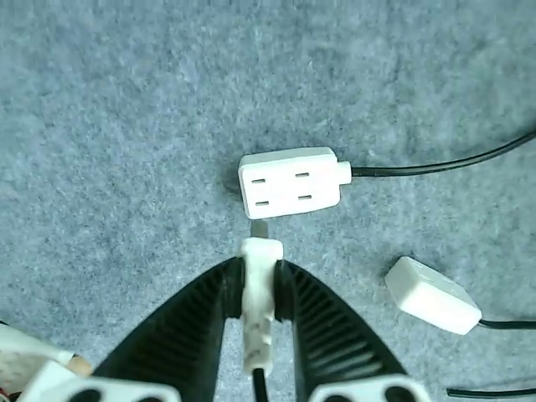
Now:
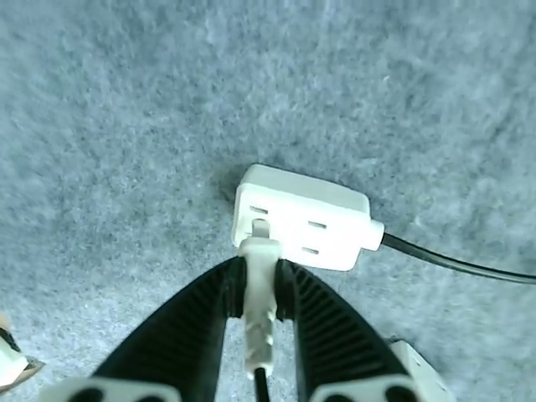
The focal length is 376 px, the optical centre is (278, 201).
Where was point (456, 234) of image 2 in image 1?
[402, 153]
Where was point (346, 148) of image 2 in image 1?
[302, 121]
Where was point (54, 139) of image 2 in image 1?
[93, 192]
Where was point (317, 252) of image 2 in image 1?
[310, 196]
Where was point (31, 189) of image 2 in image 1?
[83, 240]
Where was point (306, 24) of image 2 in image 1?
[245, 48]
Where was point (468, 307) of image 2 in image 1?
[437, 208]
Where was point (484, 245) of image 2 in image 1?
[425, 154]
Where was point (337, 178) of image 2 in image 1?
[304, 144]
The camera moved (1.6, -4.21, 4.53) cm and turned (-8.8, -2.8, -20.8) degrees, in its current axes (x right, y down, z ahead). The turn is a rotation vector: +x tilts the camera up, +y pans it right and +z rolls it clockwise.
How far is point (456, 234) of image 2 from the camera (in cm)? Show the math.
Match in image 1: (402, 153)
Lens distortion: small
Corrected for the turn = (402, 153) rotated by (8.8, 2.8, 20.8) degrees = (445, 146)
Shift in y = 146 - 234 = -88 px
Pixels from centre = 146 - 201 = -55 px
Depth = (focal length × move down - pixels from centre × move ahead) / shift = (376 × (-4.21) - (-55) × 4.53) / (-88) = (-1582.96 - (-249.15)) / (-88) = -1333.81 / (-88) = 15.2 cm
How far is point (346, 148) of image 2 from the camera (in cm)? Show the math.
Match in image 1: (302, 121)
Lens distortion: small
Corrected for the turn = (302, 121) rotated by (8.8, 2.8, 20.8) degrees = (361, 77)
Shift in y = 77 - 148 = -71 px
Pixels from centre = 77 - 201 = -124 px
Depth = (focal length × move down - pixels from centre × move ahead) / shift = (376 × (-4.21) - (-124) × 4.53) / (-71) = (-1582.96 - (-561.72)) / (-71) = -1021.24 / (-71) = 14.4 cm
